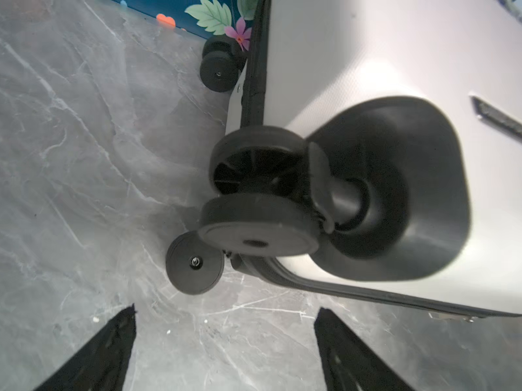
jaw tip to the wheel at (195, 262) distance = 12.9 cm
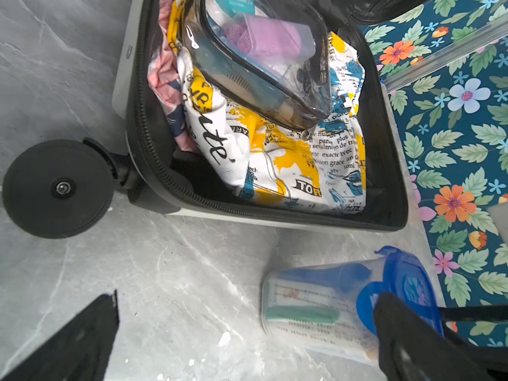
jaw tip to the cloth at (276, 170) distance = 18.3 cm
